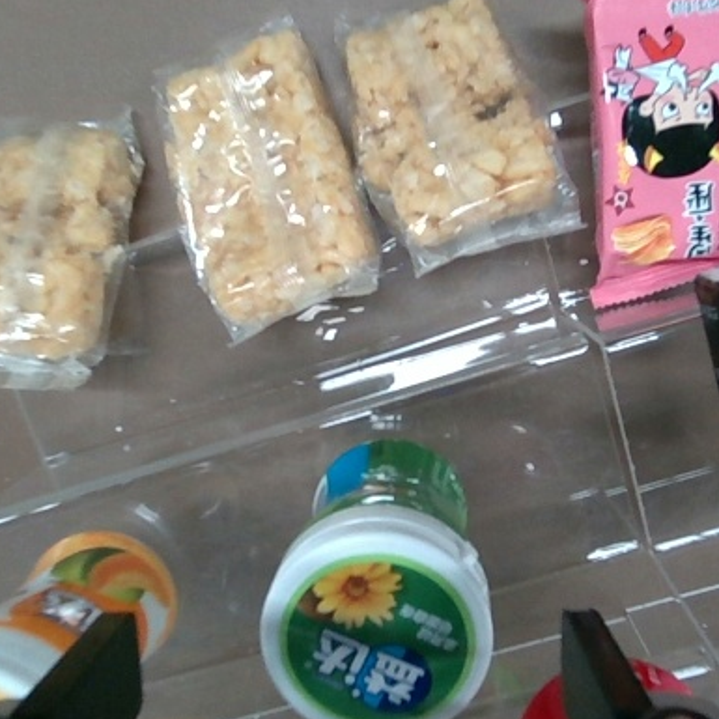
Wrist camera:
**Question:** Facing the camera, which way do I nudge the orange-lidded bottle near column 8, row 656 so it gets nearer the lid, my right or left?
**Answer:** left

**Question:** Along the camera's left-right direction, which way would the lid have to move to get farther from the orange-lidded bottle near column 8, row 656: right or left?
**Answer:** right

